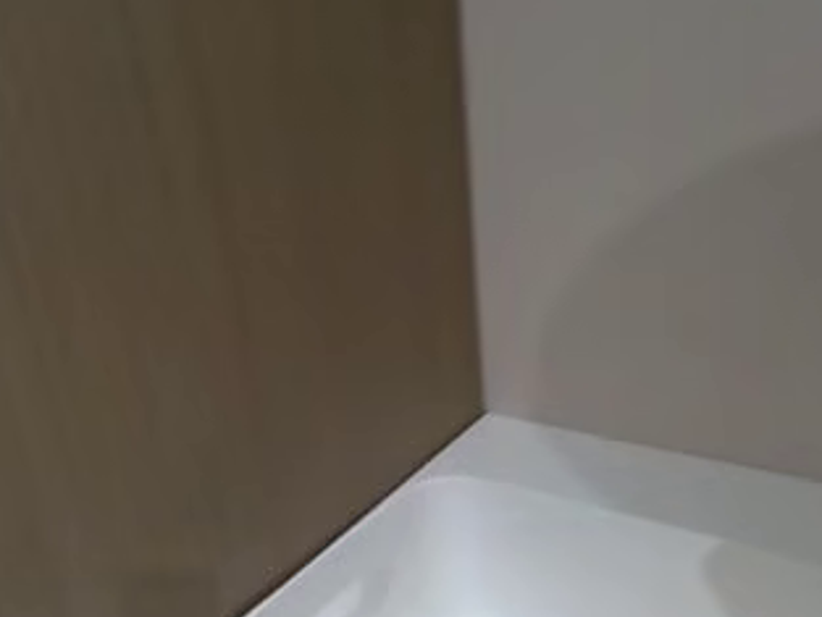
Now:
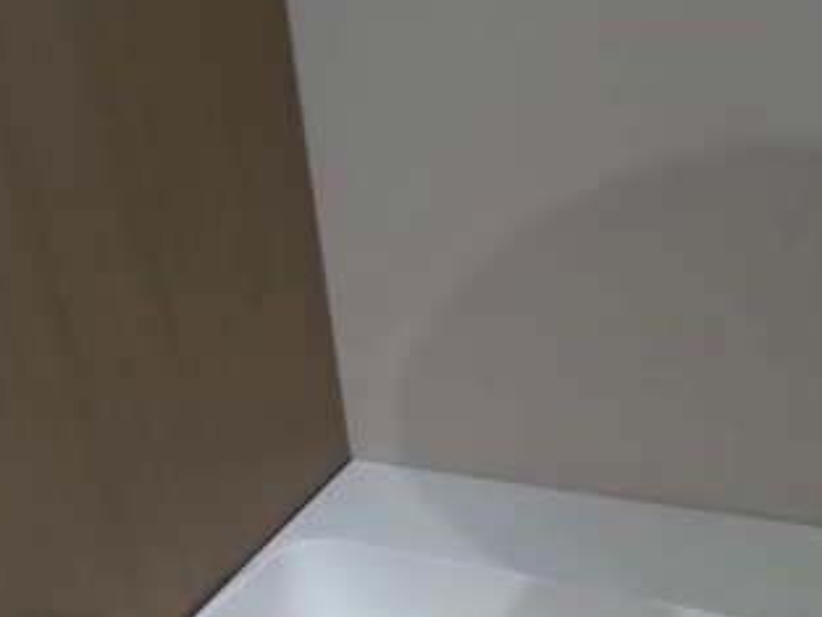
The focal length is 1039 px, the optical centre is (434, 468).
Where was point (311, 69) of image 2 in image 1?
[474, 20]
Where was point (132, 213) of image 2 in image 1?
[298, 151]
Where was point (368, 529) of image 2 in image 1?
[498, 478]
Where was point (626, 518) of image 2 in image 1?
[757, 486]
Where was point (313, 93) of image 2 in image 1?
[475, 44]
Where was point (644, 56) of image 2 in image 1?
[815, 14]
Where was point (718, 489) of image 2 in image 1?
out of view
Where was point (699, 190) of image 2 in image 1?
out of view
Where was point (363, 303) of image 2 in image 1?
[508, 256]
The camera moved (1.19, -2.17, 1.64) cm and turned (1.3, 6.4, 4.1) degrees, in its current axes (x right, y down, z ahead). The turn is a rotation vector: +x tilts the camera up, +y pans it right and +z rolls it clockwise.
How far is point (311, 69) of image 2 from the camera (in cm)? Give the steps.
In image 1: (474, 20)
Lens distortion: small
Without the rotation = (474, 20) rotated by (-1.3, -6.4, -4.1) degrees = (327, 49)
Shift in y = 49 − 69 = -20 px
Pixels from centre = 49 − 468 = -419 px
Depth = (focal length × move down − pixels from centre × move ahead) / shift = (1039 × (-2.17) − (-419) × 1.64) / (-20) = (-2254.63 − (-687.16)) / (-20) = -1567.47 / (-20) = 78.4 cm
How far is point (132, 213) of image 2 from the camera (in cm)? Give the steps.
In image 1: (298, 151)
Lens distortion: small
Without the rotation = (298, 151) rotated by (-1.3, -6.4, -4.1) degrees = (157, 185)
Shift in y = 185 − 213 = -28 px
Pixels from centre = 185 − 468 = -283 px
Depth = (focal length × move down − pixels from centre × move ahead) / shift = (1039 × (-2.17) − (-283) × 1.64) / (-28) = (-2254.63 − (-464.12)) / (-28) = -1790.51 / (-28) = 63.9 cm
